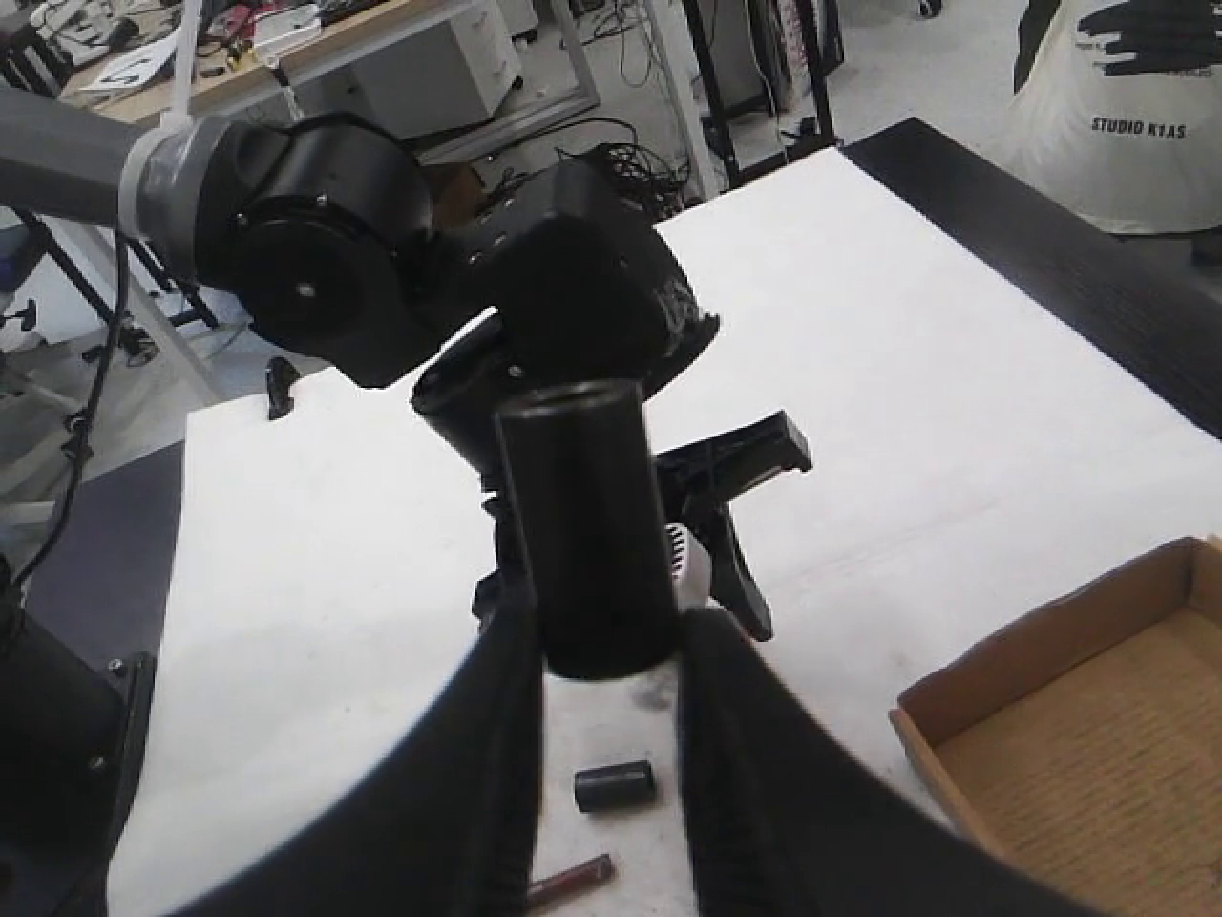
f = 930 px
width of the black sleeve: 17 millimeters.
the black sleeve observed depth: 109 millimeters.
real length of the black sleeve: 35 millimeters.
